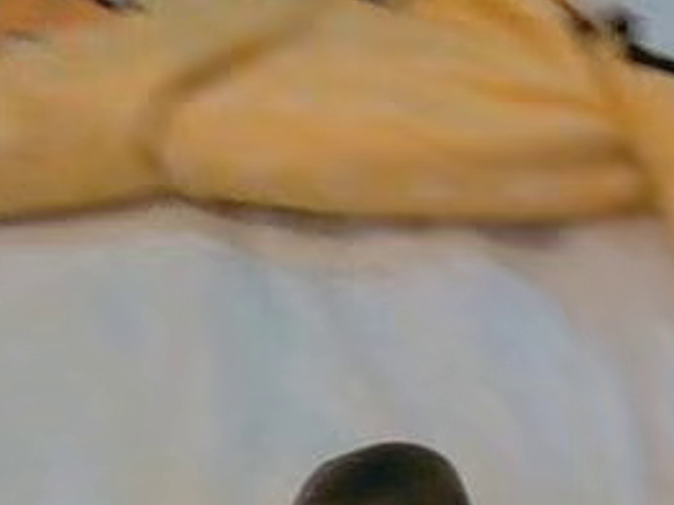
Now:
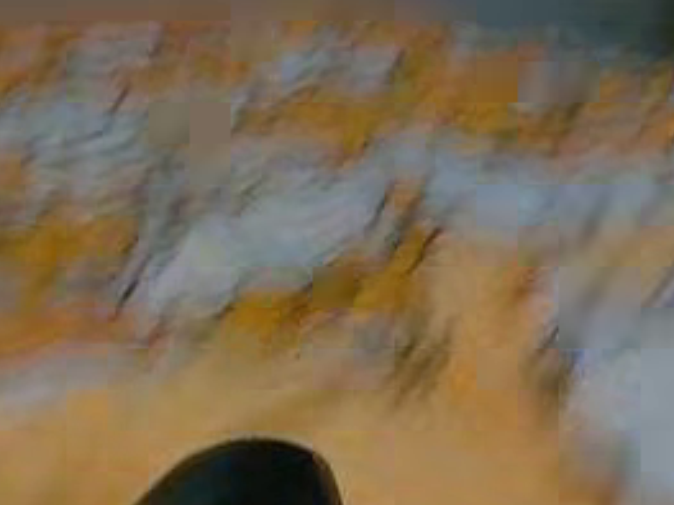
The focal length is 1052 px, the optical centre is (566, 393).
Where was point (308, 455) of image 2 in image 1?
on the gripper
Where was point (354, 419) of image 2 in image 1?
[342, 33]
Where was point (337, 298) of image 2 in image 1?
out of view
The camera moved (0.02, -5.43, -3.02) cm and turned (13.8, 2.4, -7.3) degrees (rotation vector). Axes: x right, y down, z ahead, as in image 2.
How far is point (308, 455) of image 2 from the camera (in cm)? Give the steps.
Match in image 1: it moves with the camera, so can't triangulate
Estimated depth ≈ 10.0 cm
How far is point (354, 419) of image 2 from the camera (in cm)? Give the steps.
Match in image 1: (342, 33)
Lens distortion: small
With the camera's turn undone = (342, 33) rotated by (-13.8, -2.4, 7.3) degrees = (339, 270)
Disparity in y = 270 - 419 = -149 px
Pixels from centre = 270 - 393 = -123 px
Depth = (focal length · move down - pixels from centre · move ahead) / disparity = (1052 · (-5.43) - (-123) · (-3.02)) / (-149) = (-5712.36 - 371.46) / (-149) = -6083.82 / (-149) = 40.8 cm
